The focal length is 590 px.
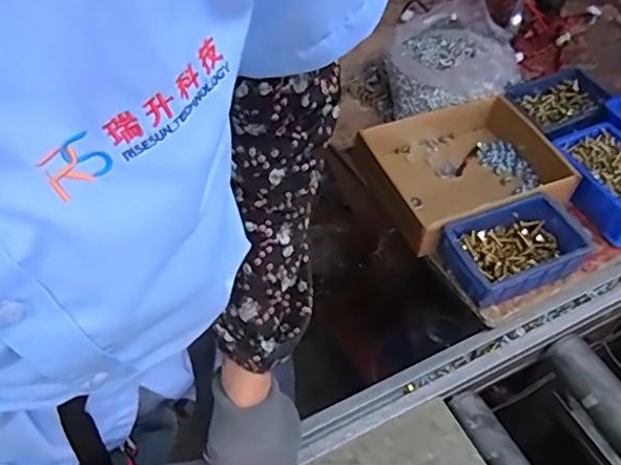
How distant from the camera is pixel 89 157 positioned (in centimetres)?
21.5

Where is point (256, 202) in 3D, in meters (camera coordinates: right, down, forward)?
(-0.037, -0.021, 0.410)

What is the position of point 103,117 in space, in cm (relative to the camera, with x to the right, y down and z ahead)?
(-7.2, -4.0, 20.9)

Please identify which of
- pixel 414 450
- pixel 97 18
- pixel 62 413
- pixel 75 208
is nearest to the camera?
pixel 97 18

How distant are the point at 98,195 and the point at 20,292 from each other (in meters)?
0.051

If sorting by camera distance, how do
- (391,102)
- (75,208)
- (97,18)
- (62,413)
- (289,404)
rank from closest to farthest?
(97,18) → (75,208) → (62,413) → (289,404) → (391,102)

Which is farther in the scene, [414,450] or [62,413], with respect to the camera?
[414,450]

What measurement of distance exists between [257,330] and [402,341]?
30.23 inches

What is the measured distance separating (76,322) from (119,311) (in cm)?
1.8

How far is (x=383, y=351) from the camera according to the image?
119.0cm

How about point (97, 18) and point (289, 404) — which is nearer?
point (97, 18)

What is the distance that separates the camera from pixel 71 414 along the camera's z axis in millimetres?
417

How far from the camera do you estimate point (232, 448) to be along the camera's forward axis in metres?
0.448

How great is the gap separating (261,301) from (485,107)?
531mm

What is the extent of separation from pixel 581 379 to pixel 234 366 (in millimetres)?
413

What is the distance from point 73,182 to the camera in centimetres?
21.5

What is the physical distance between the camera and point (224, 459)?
44.8cm

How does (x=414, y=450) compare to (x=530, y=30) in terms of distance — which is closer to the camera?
(x=414, y=450)

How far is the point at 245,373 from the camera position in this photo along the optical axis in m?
0.432

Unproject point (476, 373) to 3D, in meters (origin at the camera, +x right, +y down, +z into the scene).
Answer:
(0.181, 0.154, 0.635)

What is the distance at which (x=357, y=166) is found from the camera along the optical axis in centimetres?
76.9

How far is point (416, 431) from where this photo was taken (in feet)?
1.905

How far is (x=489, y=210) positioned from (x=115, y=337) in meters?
0.512
